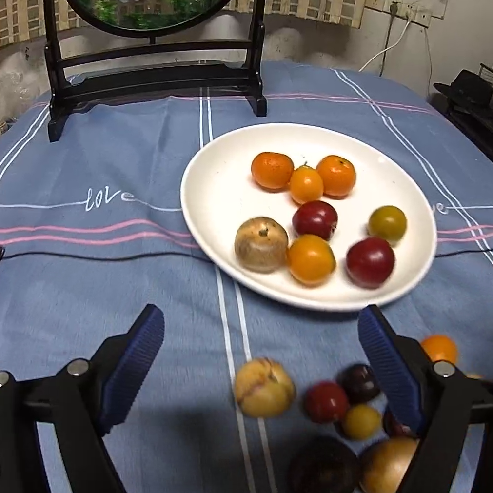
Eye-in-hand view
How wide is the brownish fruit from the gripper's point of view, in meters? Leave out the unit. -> 0.041
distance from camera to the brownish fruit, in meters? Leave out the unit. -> 0.226
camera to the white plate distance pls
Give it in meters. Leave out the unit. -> 0.311
